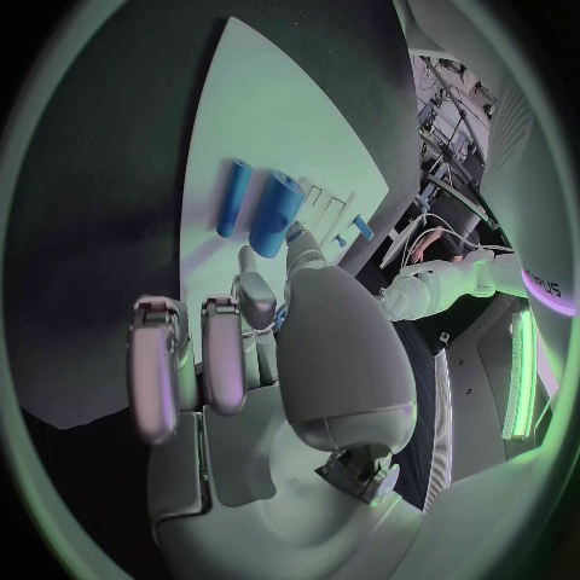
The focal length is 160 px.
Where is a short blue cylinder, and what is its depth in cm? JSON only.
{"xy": [283, 198], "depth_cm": 11.4}
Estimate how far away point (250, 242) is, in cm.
14.5
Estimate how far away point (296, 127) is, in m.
0.104
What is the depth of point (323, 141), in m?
0.127
